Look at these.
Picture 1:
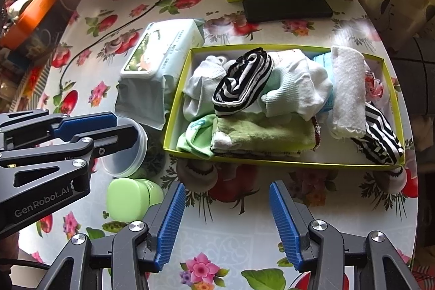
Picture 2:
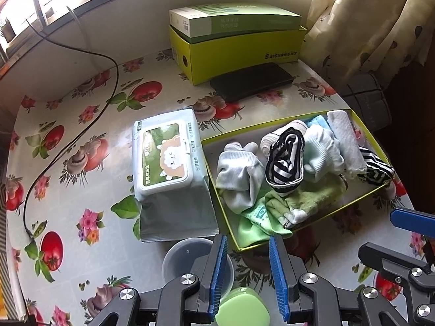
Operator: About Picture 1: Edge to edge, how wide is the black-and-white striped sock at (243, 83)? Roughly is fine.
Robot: It's about 43 mm across.
